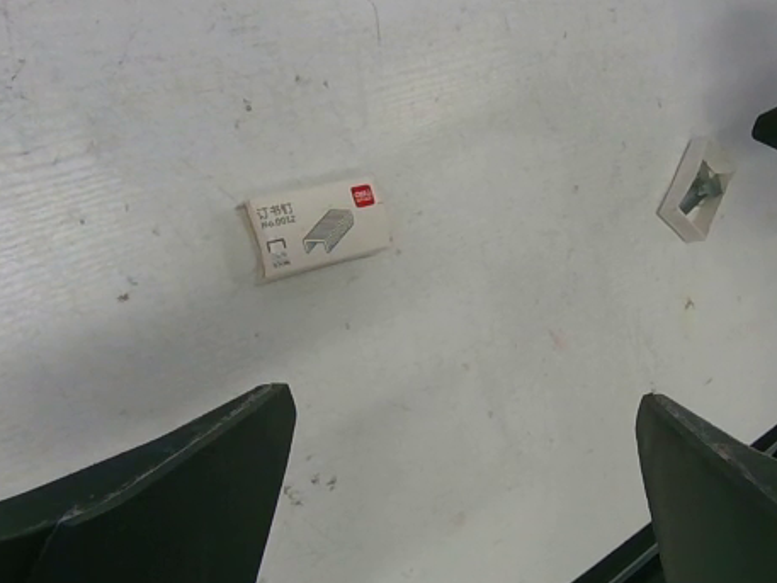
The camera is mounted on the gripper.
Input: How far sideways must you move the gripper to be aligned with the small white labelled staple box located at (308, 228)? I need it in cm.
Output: 6.3 cm left
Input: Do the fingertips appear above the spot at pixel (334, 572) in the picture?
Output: Yes
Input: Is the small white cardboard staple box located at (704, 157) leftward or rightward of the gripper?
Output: Right
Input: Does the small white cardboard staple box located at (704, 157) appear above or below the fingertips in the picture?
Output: Above
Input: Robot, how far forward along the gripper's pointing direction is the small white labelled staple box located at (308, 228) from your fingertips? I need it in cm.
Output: 10.7 cm
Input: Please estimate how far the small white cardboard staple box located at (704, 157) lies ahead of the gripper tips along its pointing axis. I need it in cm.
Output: 24.9 cm
